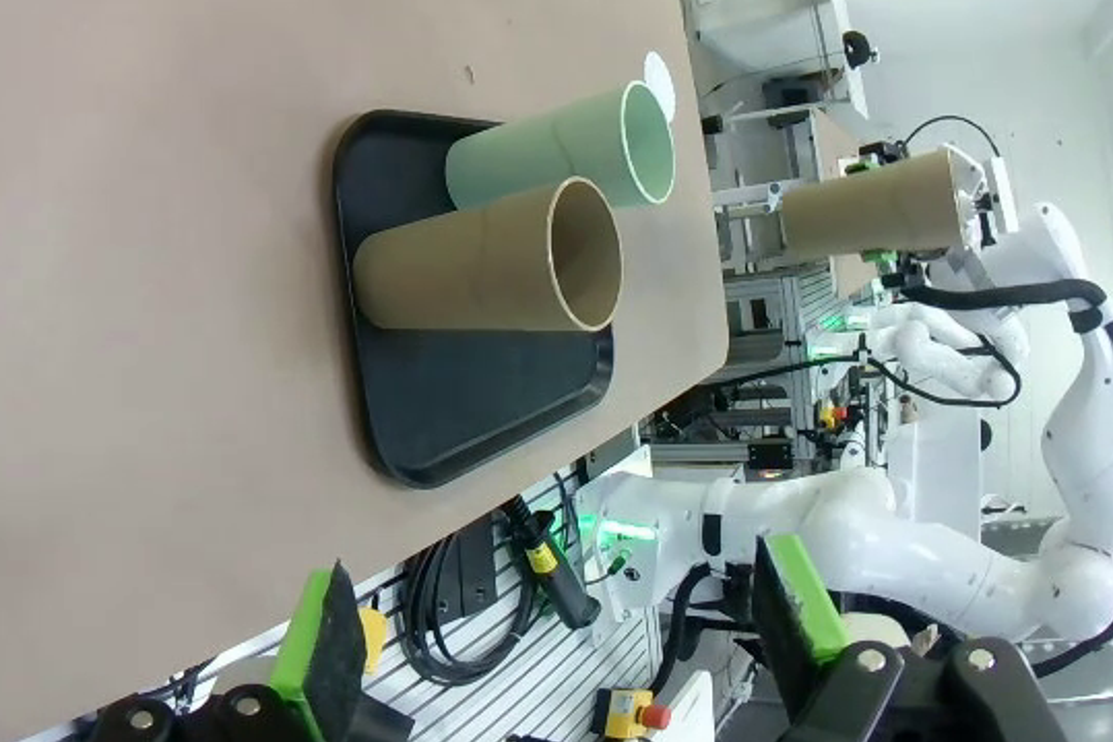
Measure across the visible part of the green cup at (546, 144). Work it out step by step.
Actual span ~ 16.6 cm
Edges: (452, 145), (671, 143)
Apparent span = sqrt((671 - 452)**2 + (145 - 143)**2) = 219 px
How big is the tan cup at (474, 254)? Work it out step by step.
Actual span ~ 16.9 cm
Edges: (356, 254), (620, 254)
Apparent span = 620 - 356 = 264 px
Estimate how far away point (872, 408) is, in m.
2.868
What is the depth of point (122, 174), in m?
0.346
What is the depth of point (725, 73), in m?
4.380
